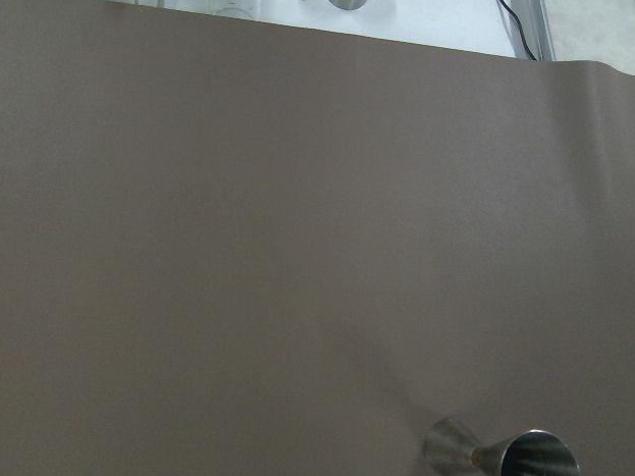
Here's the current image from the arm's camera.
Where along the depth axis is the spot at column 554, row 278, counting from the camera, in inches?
Close to 16.1 inches.

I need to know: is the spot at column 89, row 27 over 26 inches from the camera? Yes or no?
No

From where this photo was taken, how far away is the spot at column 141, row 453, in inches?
Close to 12.7 inches.

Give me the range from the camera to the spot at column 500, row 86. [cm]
Approximately 45.4 centimetres.

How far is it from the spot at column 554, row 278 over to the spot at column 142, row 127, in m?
roughly 0.370 metres

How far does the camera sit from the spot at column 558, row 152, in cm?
Approximately 44.4 centimetres.

